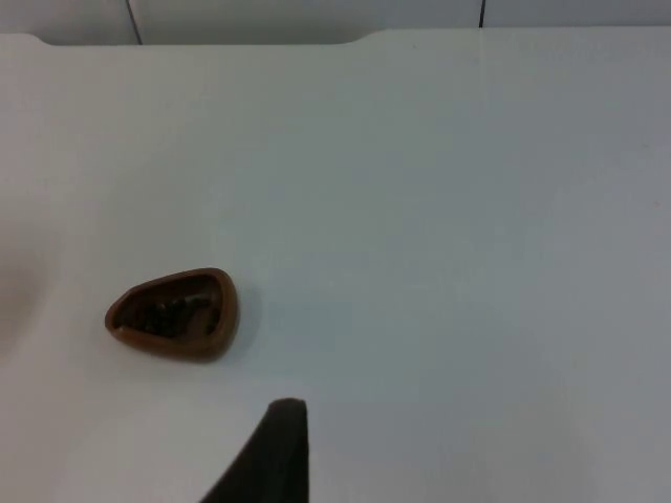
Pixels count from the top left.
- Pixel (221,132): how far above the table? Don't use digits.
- zero inches
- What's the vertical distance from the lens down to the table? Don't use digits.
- fifteen inches
